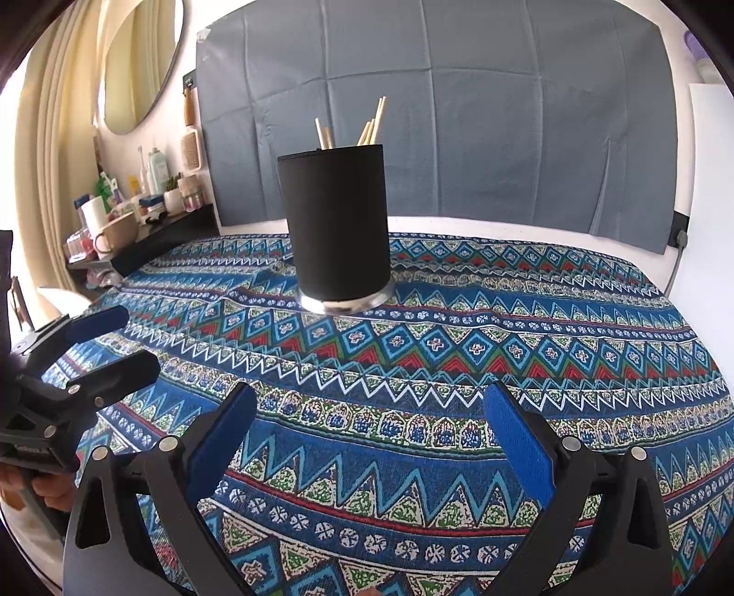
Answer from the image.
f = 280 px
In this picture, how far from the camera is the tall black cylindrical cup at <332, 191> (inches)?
9.3 in
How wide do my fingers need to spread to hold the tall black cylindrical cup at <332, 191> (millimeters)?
100 mm
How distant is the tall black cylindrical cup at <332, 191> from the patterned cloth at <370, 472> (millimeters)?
223 mm
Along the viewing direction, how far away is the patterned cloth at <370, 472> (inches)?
5.9 in
